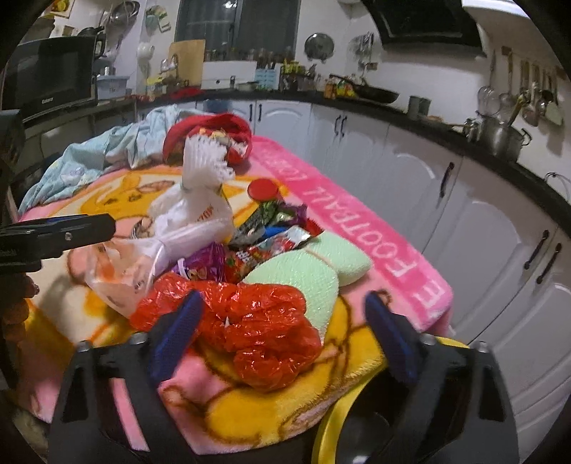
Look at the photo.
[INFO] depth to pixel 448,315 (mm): 231
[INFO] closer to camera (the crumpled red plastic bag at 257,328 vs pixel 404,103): crumpled red plastic bag at 257,328
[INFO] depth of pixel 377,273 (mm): 238
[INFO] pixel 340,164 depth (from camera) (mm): 1222
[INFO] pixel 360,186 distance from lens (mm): 1064
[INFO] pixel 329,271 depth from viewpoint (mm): 188
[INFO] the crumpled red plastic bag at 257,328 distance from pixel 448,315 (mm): 280
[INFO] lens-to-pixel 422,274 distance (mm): 241
